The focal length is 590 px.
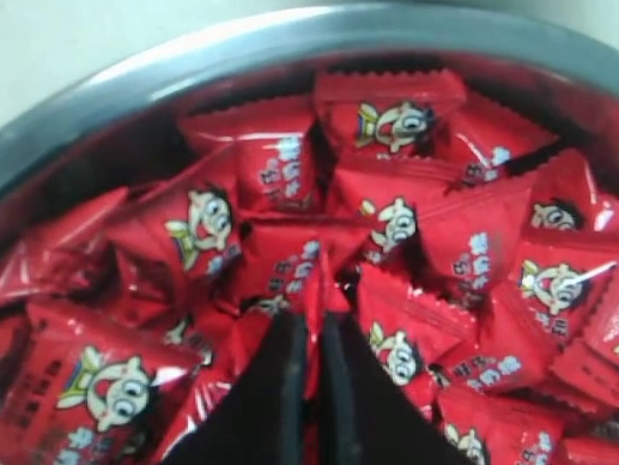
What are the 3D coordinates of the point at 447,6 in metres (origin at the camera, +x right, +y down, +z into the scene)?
(0.024, -0.040, 0.102)

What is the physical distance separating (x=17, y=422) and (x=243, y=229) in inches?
2.00

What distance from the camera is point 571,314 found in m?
0.140

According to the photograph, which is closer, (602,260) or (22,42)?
(22,42)

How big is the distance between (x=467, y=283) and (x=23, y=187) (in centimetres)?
9.3

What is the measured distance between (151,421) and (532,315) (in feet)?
0.288

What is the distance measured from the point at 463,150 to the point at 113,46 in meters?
0.078

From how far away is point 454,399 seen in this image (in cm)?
13.9

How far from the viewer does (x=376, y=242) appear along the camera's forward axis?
126mm

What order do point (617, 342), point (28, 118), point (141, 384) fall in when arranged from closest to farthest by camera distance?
point (28, 118) → point (141, 384) → point (617, 342)

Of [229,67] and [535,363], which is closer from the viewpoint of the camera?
[229,67]

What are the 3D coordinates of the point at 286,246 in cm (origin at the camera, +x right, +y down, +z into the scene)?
(-0.5, 0.3, 11.8)

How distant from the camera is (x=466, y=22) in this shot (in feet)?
0.340

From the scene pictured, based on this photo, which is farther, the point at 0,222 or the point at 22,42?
the point at 22,42

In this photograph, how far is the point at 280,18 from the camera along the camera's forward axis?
0.095 metres

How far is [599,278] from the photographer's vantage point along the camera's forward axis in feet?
0.455

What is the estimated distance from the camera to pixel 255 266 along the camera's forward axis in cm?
12.1

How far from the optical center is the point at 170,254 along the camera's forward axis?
0.102 m

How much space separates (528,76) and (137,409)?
97 millimetres

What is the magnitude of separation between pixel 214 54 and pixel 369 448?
0.062 m

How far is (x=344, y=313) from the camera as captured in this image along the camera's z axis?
117 mm

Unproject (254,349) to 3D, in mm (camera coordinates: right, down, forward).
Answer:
(-12, 24, 126)

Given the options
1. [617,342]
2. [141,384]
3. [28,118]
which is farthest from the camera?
[617,342]
